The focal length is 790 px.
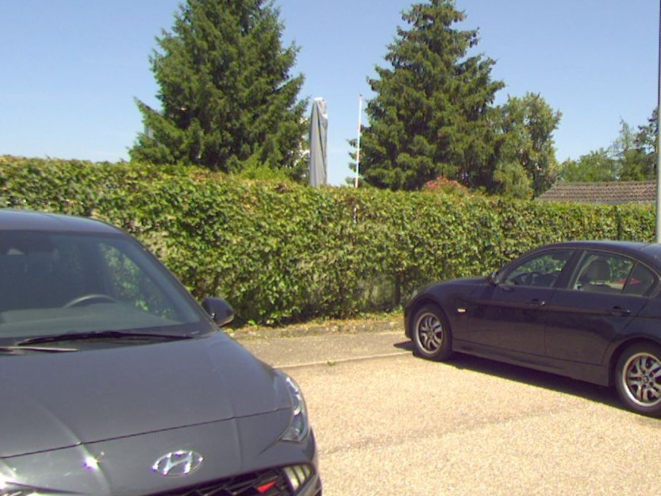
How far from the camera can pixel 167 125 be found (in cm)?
3203

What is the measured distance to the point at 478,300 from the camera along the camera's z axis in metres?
8.06

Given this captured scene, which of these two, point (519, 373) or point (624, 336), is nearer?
point (624, 336)

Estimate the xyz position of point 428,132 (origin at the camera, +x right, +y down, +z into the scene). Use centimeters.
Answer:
(392, -441, 3108)

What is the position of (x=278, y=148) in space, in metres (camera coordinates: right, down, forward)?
(-2.04, -3.86, 32.29)

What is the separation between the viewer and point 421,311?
29.0ft

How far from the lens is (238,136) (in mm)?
32450

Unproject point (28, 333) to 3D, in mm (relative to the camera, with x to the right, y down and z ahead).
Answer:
(-1167, 323, 3224)

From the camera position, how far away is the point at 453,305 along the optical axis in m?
8.36

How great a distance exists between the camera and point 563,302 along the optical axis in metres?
7.16

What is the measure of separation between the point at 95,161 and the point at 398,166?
22.7m

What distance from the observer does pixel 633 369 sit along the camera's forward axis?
258 inches

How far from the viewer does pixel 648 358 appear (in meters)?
6.46

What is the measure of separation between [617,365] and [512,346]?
1216 millimetres

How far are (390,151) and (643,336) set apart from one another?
25.0 metres

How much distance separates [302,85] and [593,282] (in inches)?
1062

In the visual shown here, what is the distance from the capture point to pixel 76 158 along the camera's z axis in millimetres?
9163

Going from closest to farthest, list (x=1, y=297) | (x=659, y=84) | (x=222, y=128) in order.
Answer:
(x=1, y=297)
(x=659, y=84)
(x=222, y=128)

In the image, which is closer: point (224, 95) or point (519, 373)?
point (519, 373)

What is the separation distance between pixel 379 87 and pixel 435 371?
1010 inches

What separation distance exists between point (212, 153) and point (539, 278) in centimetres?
2599

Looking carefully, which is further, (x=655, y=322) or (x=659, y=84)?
(x=659, y=84)

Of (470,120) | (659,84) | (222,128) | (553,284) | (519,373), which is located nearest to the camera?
(553,284)
